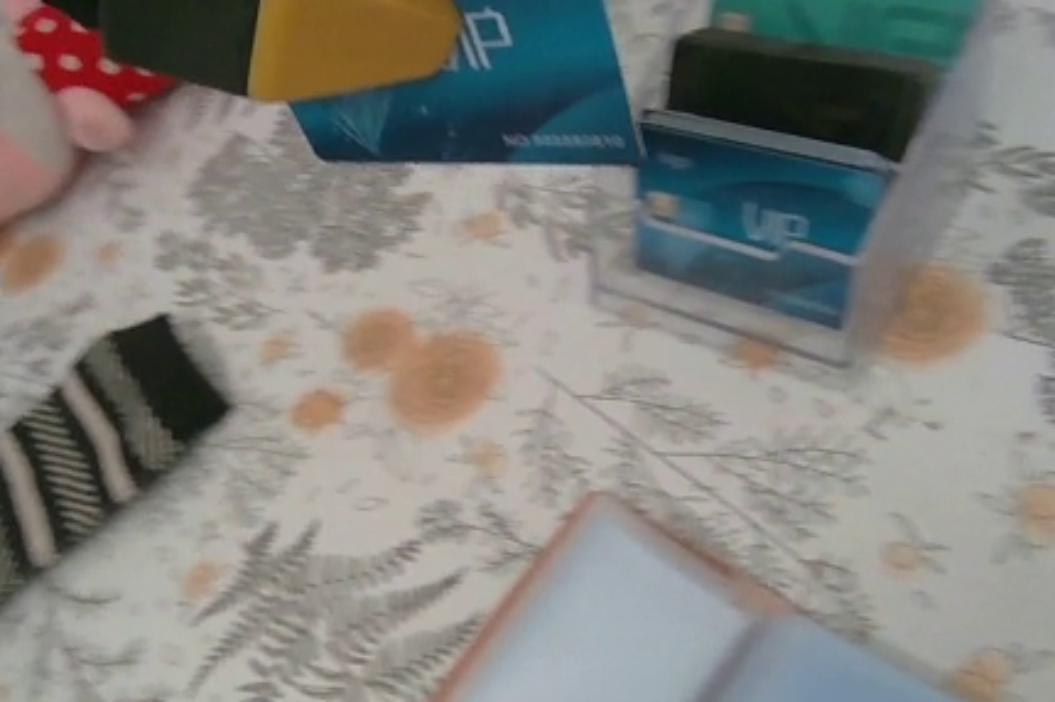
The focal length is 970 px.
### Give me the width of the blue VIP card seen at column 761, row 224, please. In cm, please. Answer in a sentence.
I'd put it at 5.3 centimetres.

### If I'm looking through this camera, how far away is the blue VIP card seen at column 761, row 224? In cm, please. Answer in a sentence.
It's roughly 32.0 centimetres from the lens.

